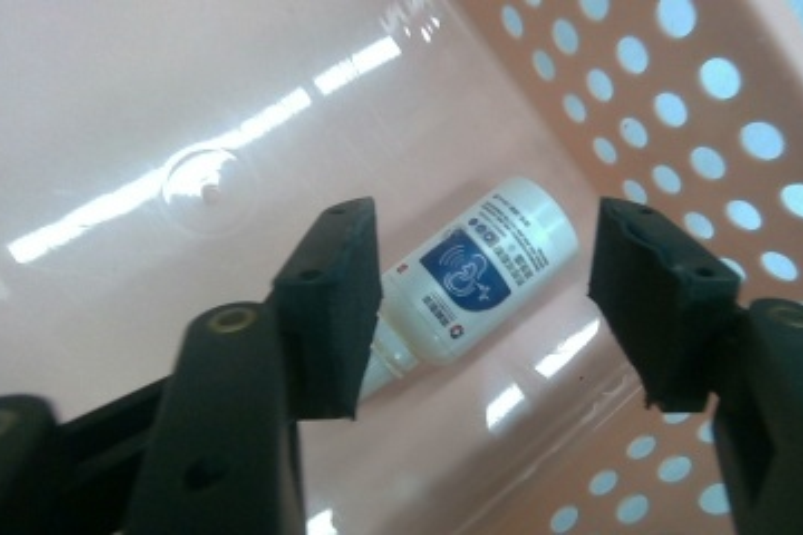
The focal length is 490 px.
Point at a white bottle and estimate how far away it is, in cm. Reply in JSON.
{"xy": [467, 279], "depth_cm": 13.5}
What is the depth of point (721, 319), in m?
0.079
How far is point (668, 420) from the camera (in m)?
0.141
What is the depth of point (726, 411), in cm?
7.7
